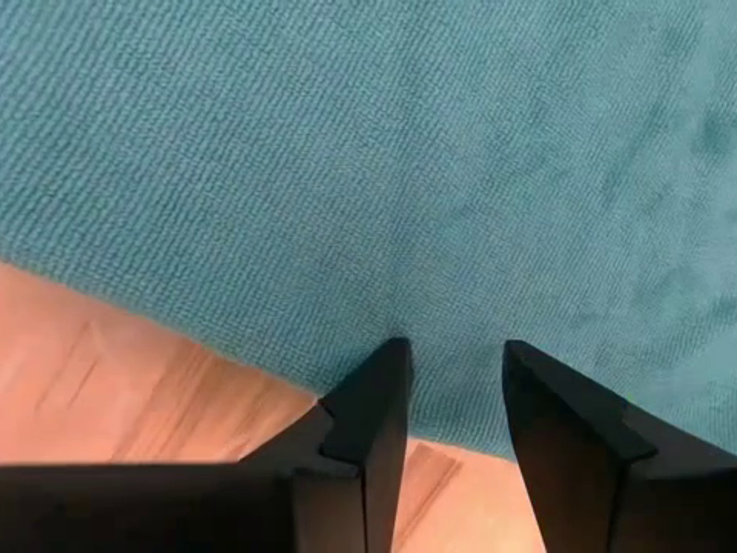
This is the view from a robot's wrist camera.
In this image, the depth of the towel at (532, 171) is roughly 11.5 centimetres.
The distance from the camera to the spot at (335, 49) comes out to 10.0 centimetres.
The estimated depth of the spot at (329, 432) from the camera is 6.6 centimetres.
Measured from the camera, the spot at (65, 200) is 9.0 centimetres away.
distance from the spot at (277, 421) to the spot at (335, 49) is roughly 7.9 centimetres
